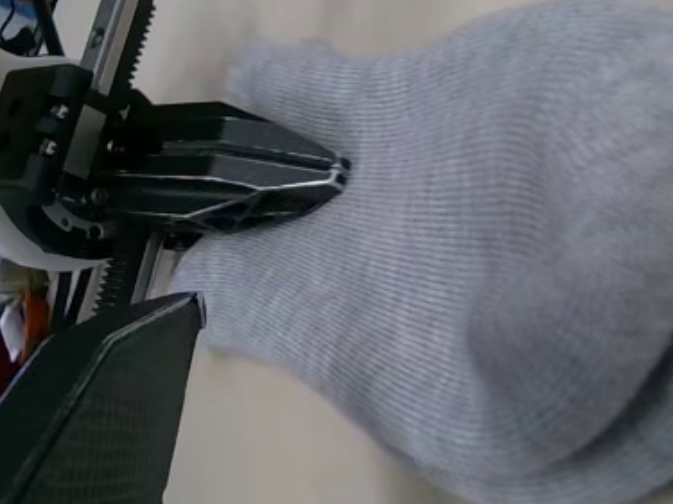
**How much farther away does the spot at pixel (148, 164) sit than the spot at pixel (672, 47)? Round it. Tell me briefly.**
Around 11 cm deeper.

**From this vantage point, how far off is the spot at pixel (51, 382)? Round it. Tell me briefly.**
7 cm, roughly.

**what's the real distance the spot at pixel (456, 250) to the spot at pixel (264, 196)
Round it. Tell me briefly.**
7 cm

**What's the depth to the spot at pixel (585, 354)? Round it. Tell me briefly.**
Depth: 9 cm.

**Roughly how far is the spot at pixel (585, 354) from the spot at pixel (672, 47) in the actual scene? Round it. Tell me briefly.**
Roughly 4 cm in a straight line.

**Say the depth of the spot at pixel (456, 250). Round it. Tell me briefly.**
Around 12 cm.

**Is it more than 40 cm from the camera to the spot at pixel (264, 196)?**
no

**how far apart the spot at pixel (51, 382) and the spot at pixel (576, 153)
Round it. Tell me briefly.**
Straight line: 7 cm.

